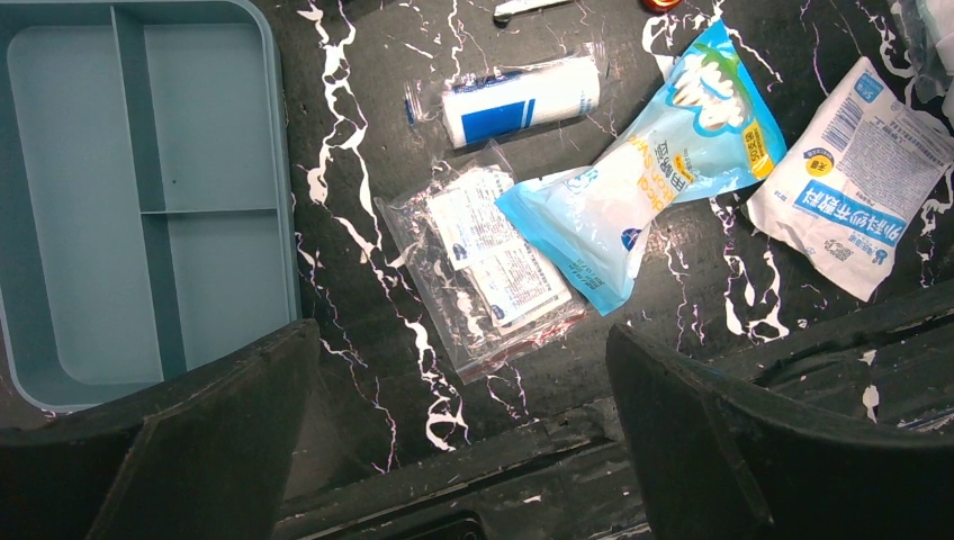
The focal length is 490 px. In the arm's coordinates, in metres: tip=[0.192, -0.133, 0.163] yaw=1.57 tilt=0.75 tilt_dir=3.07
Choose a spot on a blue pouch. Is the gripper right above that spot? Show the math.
Blue pouch: at (653, 181)
Going straight down, the gripper lands at: (447, 274)
Gap right in the image ≈ 0.110 m
Gap up in the image ≈ 0.054 m
Image right, in the arm's axes = (cos(yaw), sin(yaw)) = (cos(1.57), sin(1.57)) = (0.001, 1.000)
Image up, in the arm's axes = (-sin(yaw), cos(yaw)) = (-1.000, 0.001)
Move = gap right × image right + gap up × image up = 0.110 × (0.001, 1.000) + 0.054 × (-1.000, 0.001) = (-0.054, 0.110) m
Target = tip + move = (0.192, -0.133) + (-0.054, 0.110) = (0.138, -0.023) m
Distance to move = √((-0.054)² + 0.110²) = 0.123 m
Lined up (within 0.02 m)? 0.123 ≥ 0.02, so no
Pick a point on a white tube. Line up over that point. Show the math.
White tube: at (523, 100)
Going straight down, the gripper lands at: (447, 274)
Gap right in the image ≈ 0.039 m
Gap up in the image ≈ 0.095 m
Image right, in the arm's axes = (cos(yaw), sin(yaw)) = (cos(1.57), sin(1.57)) = (0.001, 1.000)
Image up, in the arm's axes = (-sin(yaw), cos(yaw)) = (-1.000, 0.001)
Move = gap right × image right + gap up × image up = 0.039 × (0.001, 1.000) + 0.095 × (-1.000, 0.001) = (-0.095, 0.039) m
Target = tip + move = (0.192, -0.133) + (-0.095, 0.039) = (0.097, -0.094) m
Distance to move = √((-0.095)² + 0.039²) = 0.103 m
Already lined up (within 0.02 m)? 0.103 ≥ 0.02, so no
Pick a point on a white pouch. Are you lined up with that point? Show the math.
White pouch: at (860, 186)
Going straight down, the gripper lands at: (447, 274)
Gap right in the image ≈ 0.244 m
Gap up in the image ≈ 0.053 m
Image right, in the arm's axes = (cos(yaw), sin(yaw)) = (cos(1.57), sin(1.57)) = (0.001, 1.000)
Image up, in the arm's axes = (-sin(yaw), cos(yaw)) = (-1.000, 0.001)
Move = gap right × image right + gap up × image up = 0.244 × (0.001, 1.000) + 0.053 × (-1.000, 0.001) = (-0.053, 0.244) m
Target = tip + move = (0.192, -0.133) + (-0.053, 0.244) = (0.139, 0.111) m
Distance to move = √((-0.053)² + 0.244²) = 0.250 m
Lined up (within 0.02 m)? 0.250 ≥ 0.02, so no
